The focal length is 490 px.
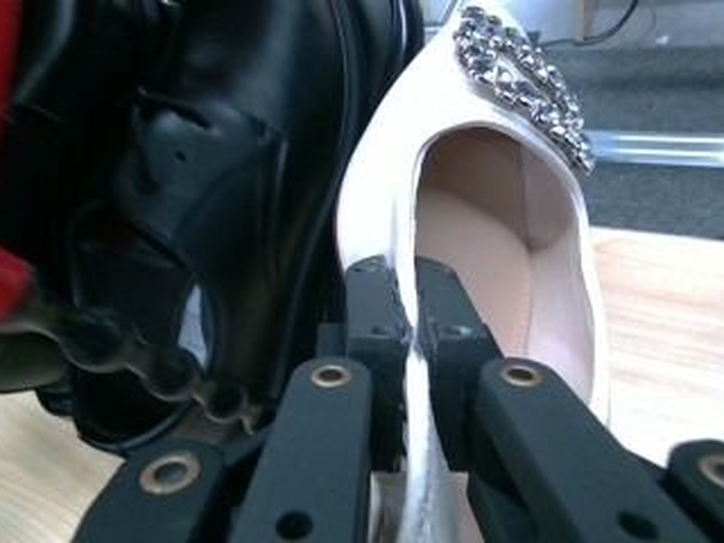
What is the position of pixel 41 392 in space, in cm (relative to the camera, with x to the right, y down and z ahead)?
(-21.6, 8.2, 32.7)

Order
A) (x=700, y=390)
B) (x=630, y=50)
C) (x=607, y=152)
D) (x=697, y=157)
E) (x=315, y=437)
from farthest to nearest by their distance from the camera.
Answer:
(x=630, y=50) → (x=607, y=152) → (x=697, y=157) → (x=700, y=390) → (x=315, y=437)

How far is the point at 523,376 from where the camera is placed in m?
0.074

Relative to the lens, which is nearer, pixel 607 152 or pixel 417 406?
pixel 417 406

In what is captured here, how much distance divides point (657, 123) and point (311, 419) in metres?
1.352

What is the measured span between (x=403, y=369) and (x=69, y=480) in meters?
0.463

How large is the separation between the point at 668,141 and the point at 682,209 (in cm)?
19.3

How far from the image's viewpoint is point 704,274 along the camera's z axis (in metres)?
0.332

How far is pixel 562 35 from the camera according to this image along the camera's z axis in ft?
4.637

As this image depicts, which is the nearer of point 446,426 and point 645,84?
point 446,426

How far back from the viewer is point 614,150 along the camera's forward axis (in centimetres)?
116.0

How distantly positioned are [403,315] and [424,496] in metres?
0.030

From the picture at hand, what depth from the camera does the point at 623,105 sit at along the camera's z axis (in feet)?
3.993

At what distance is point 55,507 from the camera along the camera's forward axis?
415 mm

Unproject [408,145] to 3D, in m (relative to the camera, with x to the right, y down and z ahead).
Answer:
(0.012, -0.031, 0.123)

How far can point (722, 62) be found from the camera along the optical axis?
1.187m

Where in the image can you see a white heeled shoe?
[489,227]

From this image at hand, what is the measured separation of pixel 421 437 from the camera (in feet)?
0.261
